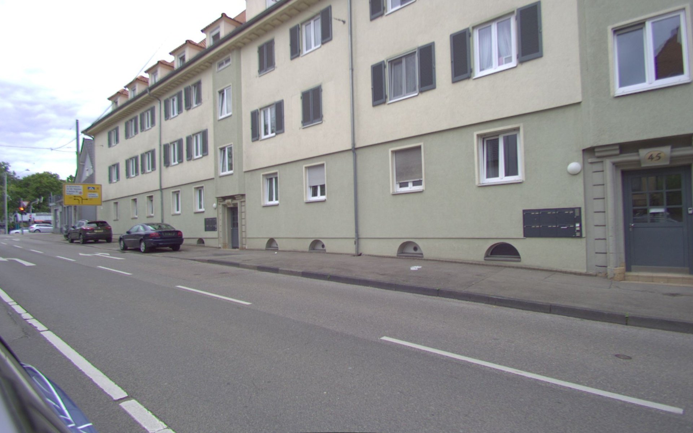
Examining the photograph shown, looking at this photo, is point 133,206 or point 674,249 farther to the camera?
point 133,206

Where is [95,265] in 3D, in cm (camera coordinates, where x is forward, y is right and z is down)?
(1423, -969, 193)

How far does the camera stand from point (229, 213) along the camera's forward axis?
61.7 feet

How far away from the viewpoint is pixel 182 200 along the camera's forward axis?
21.6 metres

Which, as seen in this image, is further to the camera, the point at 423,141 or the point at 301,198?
the point at 301,198

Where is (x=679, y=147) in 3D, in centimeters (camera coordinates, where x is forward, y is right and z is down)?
(746, 702, -138)

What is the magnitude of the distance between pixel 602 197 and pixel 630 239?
1111 mm

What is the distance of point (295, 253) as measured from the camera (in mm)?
15058

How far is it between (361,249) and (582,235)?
259 inches

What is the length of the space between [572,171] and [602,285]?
106 inches

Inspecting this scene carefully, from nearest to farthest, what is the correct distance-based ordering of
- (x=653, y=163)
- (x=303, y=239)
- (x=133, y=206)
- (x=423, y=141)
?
(x=653, y=163), (x=423, y=141), (x=303, y=239), (x=133, y=206)

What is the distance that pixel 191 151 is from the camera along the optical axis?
20730 millimetres

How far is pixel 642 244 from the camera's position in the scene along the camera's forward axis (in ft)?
26.5

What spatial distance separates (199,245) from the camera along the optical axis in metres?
20.6

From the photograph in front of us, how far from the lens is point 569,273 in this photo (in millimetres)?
8592

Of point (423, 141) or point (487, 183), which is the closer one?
point (487, 183)

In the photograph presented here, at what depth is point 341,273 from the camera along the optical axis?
9699 millimetres

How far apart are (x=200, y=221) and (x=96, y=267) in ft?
22.9

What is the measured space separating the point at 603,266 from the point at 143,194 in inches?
1035

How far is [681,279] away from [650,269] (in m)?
0.61

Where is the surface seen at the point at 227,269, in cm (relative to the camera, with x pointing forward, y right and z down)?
(1223, -386, 180)

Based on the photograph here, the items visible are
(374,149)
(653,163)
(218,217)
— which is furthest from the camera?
(218,217)

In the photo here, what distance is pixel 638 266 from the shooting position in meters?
8.09
